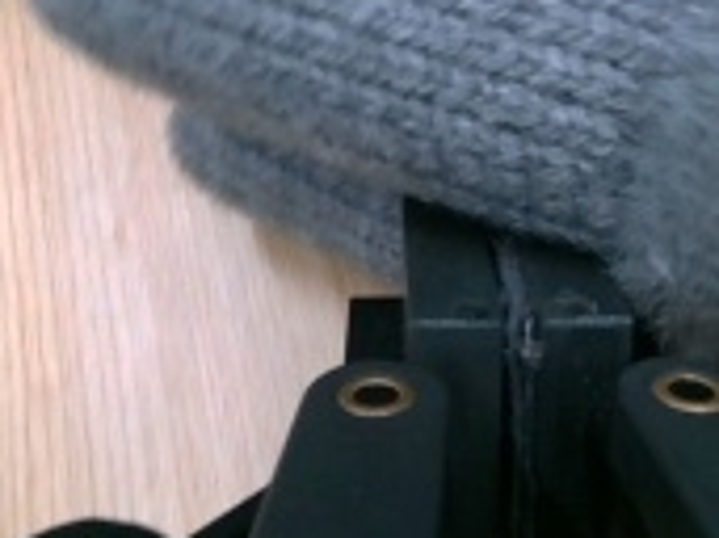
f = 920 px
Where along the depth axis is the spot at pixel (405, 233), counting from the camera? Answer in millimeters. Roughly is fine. 91
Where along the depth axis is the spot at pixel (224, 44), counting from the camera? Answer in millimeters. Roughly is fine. 106
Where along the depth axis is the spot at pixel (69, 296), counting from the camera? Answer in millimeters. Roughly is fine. 141
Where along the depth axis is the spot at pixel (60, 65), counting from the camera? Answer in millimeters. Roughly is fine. 158
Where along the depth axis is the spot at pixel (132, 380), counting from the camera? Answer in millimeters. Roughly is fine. 134
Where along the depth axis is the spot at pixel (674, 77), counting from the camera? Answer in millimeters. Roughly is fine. 92
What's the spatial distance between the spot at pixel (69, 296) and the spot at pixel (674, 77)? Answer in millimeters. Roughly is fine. 94
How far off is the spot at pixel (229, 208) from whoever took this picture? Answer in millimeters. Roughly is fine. 141
